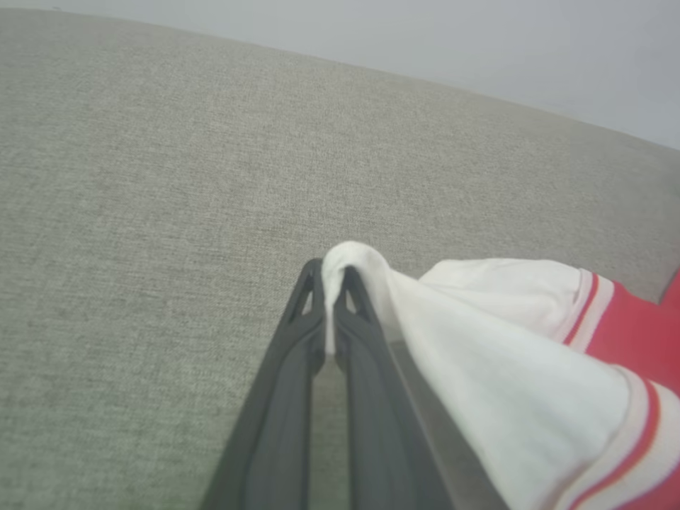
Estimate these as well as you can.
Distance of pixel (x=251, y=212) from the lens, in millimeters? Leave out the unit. 175
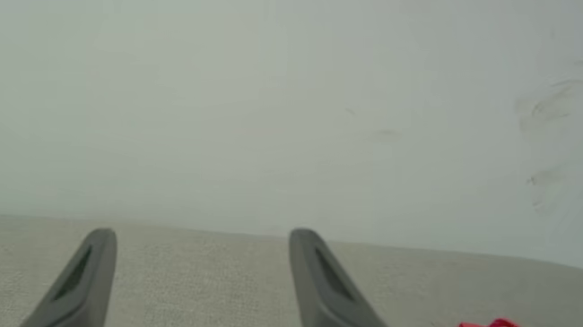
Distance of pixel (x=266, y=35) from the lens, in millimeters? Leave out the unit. 590
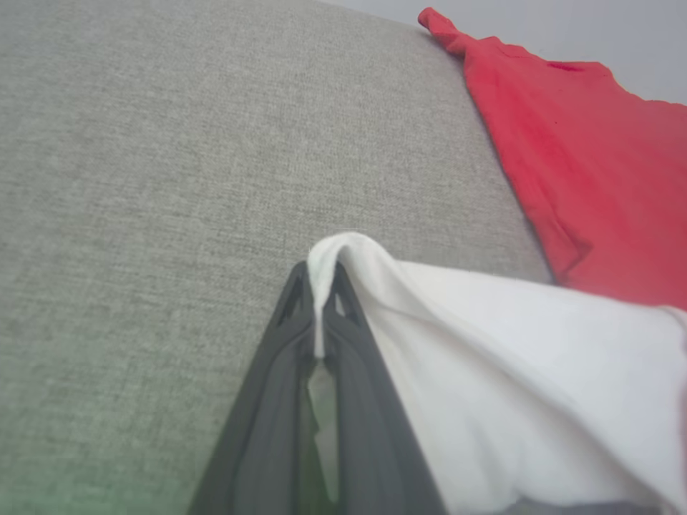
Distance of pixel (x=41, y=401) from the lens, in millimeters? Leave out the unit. 74
